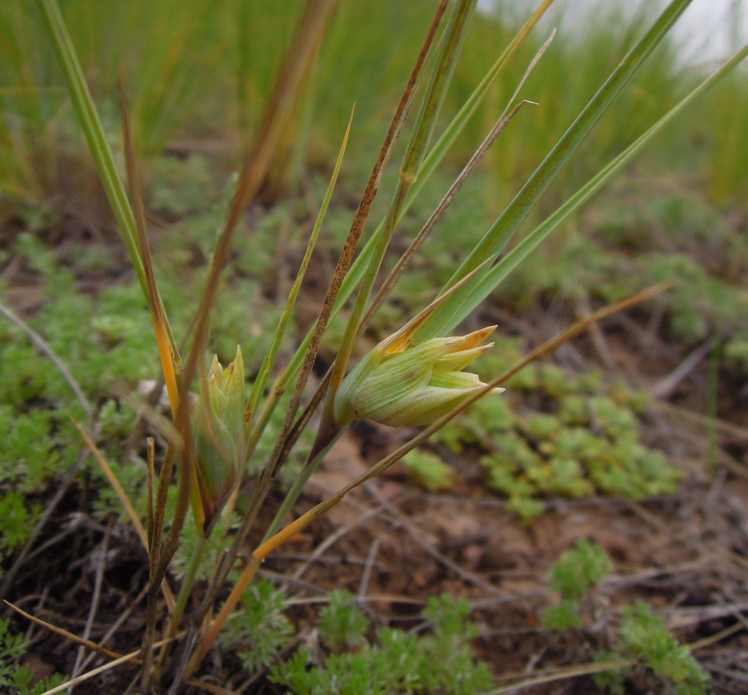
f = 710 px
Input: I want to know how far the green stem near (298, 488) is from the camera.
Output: 11.0 cm
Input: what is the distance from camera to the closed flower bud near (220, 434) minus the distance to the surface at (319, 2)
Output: 3.2 cm
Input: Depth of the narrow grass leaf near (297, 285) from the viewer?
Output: 10.3 cm
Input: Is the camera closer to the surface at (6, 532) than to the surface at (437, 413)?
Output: no
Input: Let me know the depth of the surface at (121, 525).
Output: 14.3 cm
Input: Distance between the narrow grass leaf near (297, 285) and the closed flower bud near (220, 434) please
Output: 2.4 cm
